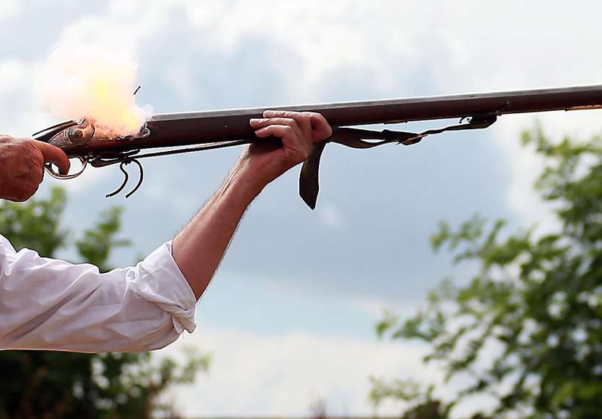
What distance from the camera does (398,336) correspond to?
919 cm

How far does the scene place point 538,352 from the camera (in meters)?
8.80

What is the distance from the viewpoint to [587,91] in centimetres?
486

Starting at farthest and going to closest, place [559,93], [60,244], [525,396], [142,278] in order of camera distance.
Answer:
[60,244] > [525,396] > [559,93] > [142,278]

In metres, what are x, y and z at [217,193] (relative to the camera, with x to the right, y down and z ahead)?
(-0.27, -0.05, 4.09)

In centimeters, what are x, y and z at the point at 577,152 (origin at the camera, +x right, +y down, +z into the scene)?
(191, -39, 889)

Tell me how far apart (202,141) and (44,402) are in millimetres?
6501

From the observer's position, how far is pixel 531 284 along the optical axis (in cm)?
884

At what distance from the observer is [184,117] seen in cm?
423

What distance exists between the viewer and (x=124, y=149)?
13.6 ft

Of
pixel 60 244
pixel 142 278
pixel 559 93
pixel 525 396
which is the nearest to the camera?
pixel 142 278

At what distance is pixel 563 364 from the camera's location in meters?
8.65

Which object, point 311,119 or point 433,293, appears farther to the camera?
point 433,293

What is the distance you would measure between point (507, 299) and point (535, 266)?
0.31 m

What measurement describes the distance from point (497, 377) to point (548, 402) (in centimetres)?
42

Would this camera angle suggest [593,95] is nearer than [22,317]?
No

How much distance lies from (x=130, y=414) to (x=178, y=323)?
267 inches

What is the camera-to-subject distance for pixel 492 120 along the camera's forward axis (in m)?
4.79

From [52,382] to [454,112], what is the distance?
6.39 metres

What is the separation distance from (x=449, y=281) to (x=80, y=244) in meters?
3.19

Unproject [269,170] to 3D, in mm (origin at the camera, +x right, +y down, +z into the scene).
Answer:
(-102, -126, 4097)

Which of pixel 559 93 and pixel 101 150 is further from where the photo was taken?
pixel 559 93

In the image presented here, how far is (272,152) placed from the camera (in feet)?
13.5
